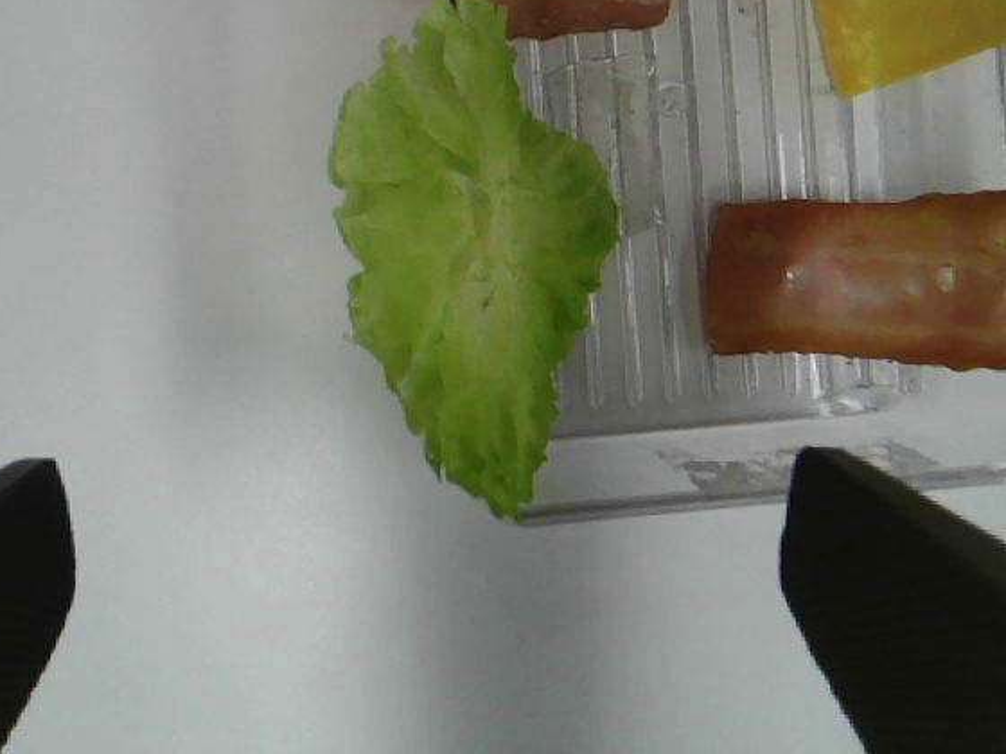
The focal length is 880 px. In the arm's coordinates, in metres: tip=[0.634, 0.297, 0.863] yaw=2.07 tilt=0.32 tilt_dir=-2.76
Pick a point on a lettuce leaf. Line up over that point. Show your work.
Lettuce leaf: at (476, 252)
Going straight down, the gripper lands at: (413, 447)
Offset right in the picture ≈ 0.015 m
Offset up in the picture ≈ 0.035 m
Picture right, in the arm's axes = (cos(yaw), sin(yaw)) = (cos(2.07), sin(2.07)) = (-0.479, 0.878)
Picture up, in the arm's axes = (-sin(yaw), cos(yaw)) = (-0.878, -0.479)
Move = offset right · picture right + offset up · picture up = 0.015 · (-0.479, 0.878) + 0.035 · (-0.878, -0.479) = (-0.038, -0.004) m
Goal = tip + move = (0.634, 0.297) + (-0.038, -0.004) = (0.596, 0.293) m
Distance to move = √((-0.038)² + (-0.004)²) = 0.038 m
Lined up before moving (within 0.02 m)? 0.038 ≥ 0.02, so no
